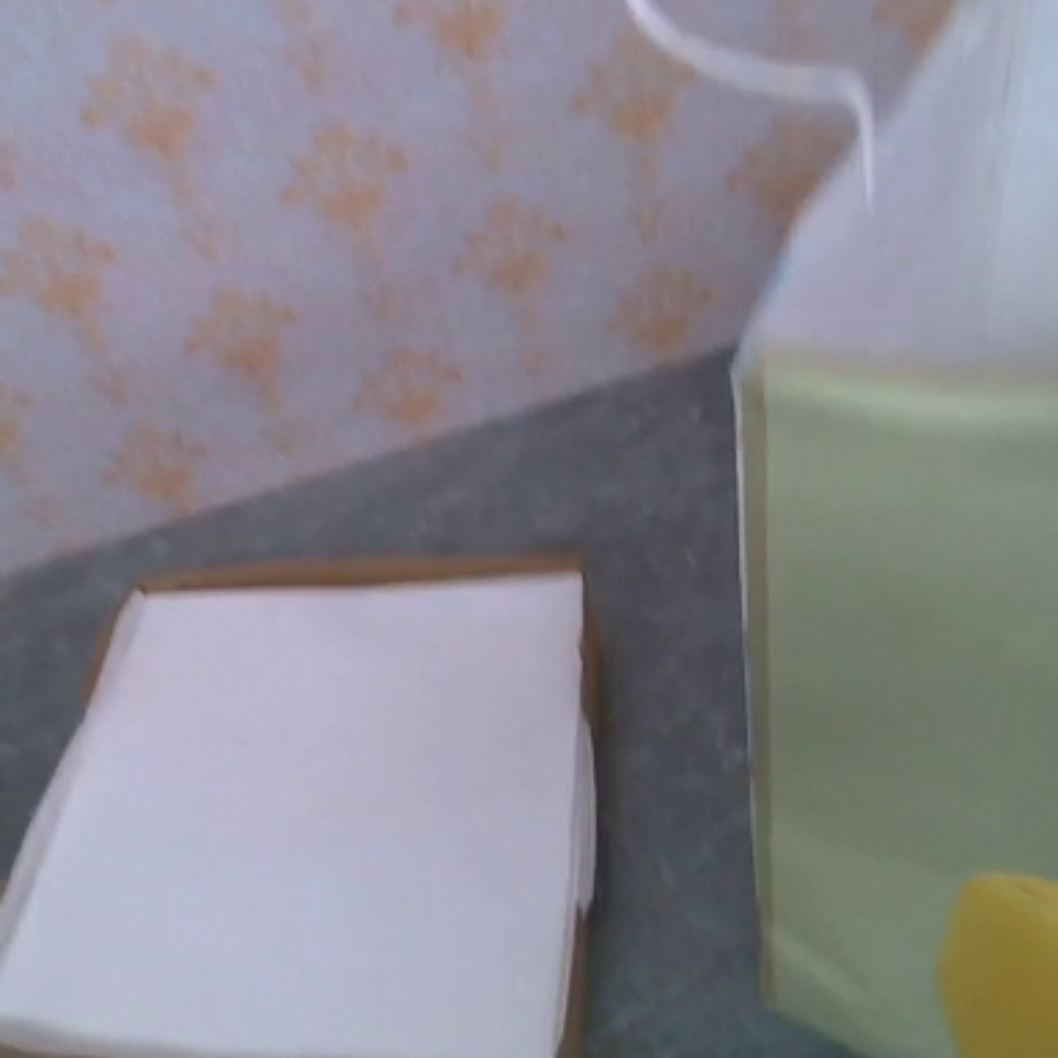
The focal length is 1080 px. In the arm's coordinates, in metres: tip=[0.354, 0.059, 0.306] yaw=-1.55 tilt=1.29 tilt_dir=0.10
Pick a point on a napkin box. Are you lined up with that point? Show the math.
Napkin box: at (320, 817)
Where the gripper would land, going straight down: below the image
Error right in the image ~ -0.095 m
Error up in the image ~ 0.170 m
Image right, in the arm's axes = (cos(yaw), sin(yaw)) = (cos(-1.55), sin(-1.55)) = (0.021, -1.000)
Image up, in the arm's axes = (-sin(yaw), cos(yaw)) = (1.000, 0.021)
Move = error right * image right + error up * image up = -0.095 * (0.021, -1.000) + 0.170 * (1.000, 0.021) = (0.168, 0.099) m
Goal = tip + move = (0.354, 0.059) + (0.168, 0.099) = (0.522, 0.158) m
Distance to move = sqrt(0.168**2 + 0.099**2) = 0.195 m
Lined up (within 0.02 m)? 0.195 >= 0.02, so no
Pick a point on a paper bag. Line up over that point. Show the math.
Paper bag: at (1007, 693)
Where the gripper would land, going straight down: below the image
Error right in the image ~ 0.090 m
Error up in the image ~ 0.077 m
Image right, in the arm's axes = (cos(yaw), sin(yaw)) = (cos(-1.55), sin(-1.55)) = (0.021, -1.000)
Image up, in the arm's axes = (-sin(yaw), cos(yaw)) = (1.000, 0.021)
Move = error right * image right + error up * image up = 0.090 * (0.021, -1.000) + 0.077 * (1.000, 0.021) = (0.079, -0.088) m
Goal = tip + move = (0.354, 0.059) + (0.079, -0.088) = (0.433, -0.029) m
Distance to move = sqrt(0.079**2 + (-0.088)**2) = 0.118 m
Lined up to begin with (within 0.02 m)? 0.118 >= 0.02, so no
